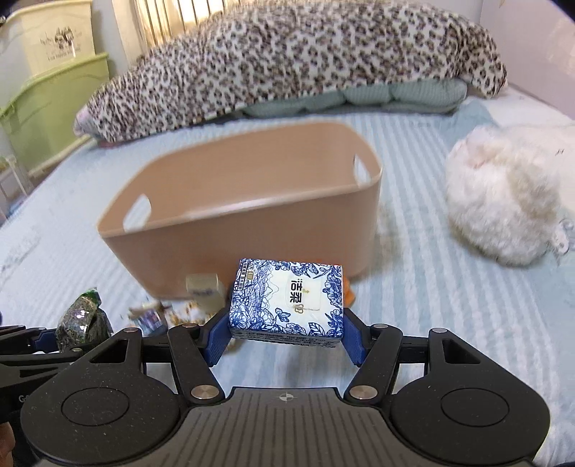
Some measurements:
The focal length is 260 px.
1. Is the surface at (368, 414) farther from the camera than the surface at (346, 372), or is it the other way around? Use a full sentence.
Comparing how far the surface at (368, 414) and the surface at (346, 372) are from the camera, the farther is the surface at (346, 372).
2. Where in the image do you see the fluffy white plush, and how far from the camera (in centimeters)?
(503, 201), 22.0 centimeters
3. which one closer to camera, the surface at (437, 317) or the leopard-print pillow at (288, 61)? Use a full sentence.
Looking at the surface at (437, 317) and the leopard-print pillow at (288, 61), the camera sits closer to the surface at (437, 317).
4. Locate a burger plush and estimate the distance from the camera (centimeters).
I can't spot any burger plush.
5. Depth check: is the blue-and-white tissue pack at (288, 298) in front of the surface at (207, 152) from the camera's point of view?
Yep.
